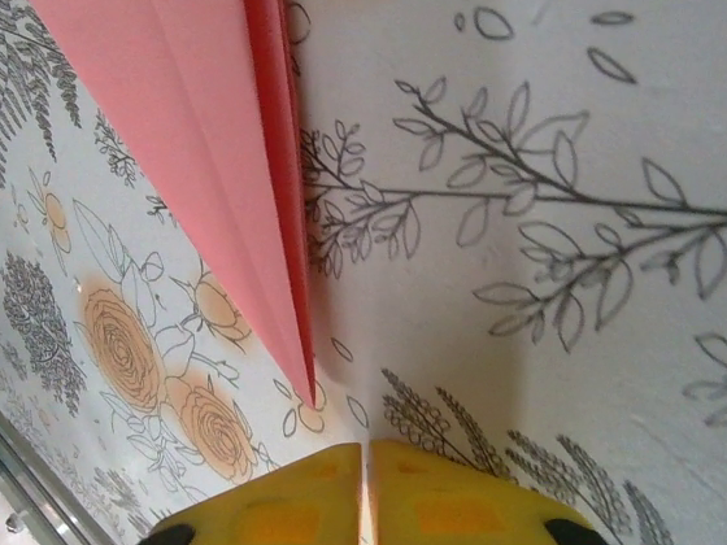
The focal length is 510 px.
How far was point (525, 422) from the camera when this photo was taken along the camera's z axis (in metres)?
0.07

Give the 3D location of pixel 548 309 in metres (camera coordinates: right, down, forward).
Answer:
(0.023, 0.005, 0.064)

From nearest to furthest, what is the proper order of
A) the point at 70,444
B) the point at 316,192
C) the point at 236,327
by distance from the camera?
1. the point at 316,192
2. the point at 236,327
3. the point at 70,444

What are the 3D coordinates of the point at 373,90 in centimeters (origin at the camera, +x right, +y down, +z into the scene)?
(0.1, -2.5, 7.0)

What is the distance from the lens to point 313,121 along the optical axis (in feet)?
0.26

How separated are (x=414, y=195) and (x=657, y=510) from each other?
0.05 meters

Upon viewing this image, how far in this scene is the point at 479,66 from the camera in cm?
6.0

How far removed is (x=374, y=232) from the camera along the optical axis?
7.7 centimetres

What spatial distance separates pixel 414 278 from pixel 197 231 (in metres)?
0.05

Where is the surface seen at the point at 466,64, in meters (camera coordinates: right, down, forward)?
(0.012, -0.025, 0.061)

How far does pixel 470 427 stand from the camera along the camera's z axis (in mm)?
78

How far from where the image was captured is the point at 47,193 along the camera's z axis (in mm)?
143

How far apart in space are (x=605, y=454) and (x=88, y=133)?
125mm

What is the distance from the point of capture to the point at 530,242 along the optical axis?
63mm

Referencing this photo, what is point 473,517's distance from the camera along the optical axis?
7.0 centimetres

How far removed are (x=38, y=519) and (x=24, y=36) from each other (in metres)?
0.27

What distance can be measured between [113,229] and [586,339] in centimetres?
11.2

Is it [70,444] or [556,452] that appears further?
[70,444]

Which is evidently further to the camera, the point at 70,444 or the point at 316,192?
the point at 70,444

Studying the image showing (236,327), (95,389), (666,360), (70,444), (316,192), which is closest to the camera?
(666,360)

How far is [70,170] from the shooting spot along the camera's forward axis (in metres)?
0.13

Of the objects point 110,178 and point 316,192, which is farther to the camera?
point 110,178

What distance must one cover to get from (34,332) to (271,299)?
14.5cm
